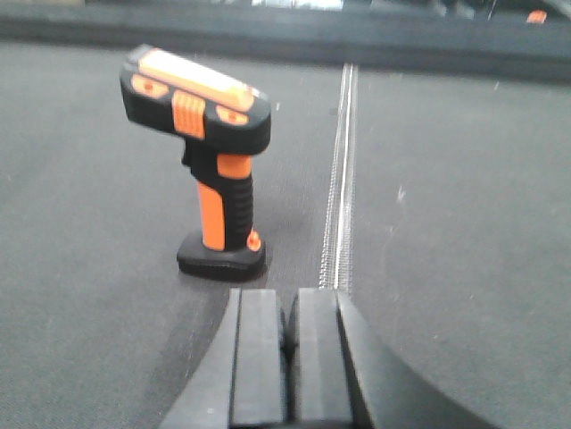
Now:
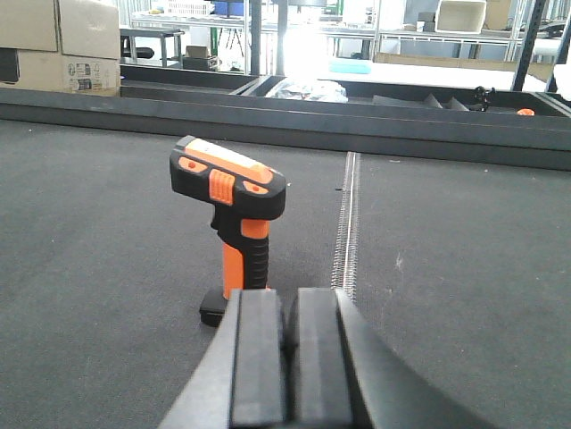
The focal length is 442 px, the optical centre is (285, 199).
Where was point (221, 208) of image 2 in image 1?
[192, 142]
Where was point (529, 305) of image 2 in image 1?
[545, 241]
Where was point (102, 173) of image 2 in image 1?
[65, 96]
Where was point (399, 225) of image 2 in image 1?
[400, 152]
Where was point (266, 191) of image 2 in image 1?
[245, 121]
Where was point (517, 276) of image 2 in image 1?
[532, 208]
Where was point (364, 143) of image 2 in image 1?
[362, 55]
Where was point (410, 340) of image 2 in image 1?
[414, 286]
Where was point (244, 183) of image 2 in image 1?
[218, 111]
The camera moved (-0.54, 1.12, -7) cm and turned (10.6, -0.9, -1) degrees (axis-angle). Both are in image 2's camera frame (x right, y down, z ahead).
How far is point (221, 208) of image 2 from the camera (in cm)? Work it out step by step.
Match in image 1: (192, 142)
Lens distortion: small
Corrected for the turn = (192, 142) rotated by (-10.6, 0.9, 1) degrees = (200, 223)
Parallax in x = 200 − 221 = -21 px
Pixels from centre = 200 − 285 = -85 px
Depth = (focal length × move right − pixels from centre × move ahead) ÷ parallax = (442 × (-0.54) − (-85) × (-7)) ÷ (-21) = (-238.68 − 595) ÷ (-21) = -833.68 ÷ (-21) = 39.7 cm
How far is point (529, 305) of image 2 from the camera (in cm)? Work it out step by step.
Match in image 1: (545, 241)
Lens distortion: small
Corrected for the turn = (545, 241) rotated by (-10.6, 0.9, 1) degrees = (563, 332)
Parallax in x = 563 − 529 = 34 px
Pixels from centre = 563 − 285 = 278 px
Depth = (focal length × move right − pixels from centre × move ahead) ÷ parallax = (442 × (-0.54) − 278 × (-7)) ÷ 34 = (-238.68 − (-1946)) ÷ 34 = 1707.32 ÷ 34 = 50.2 cm
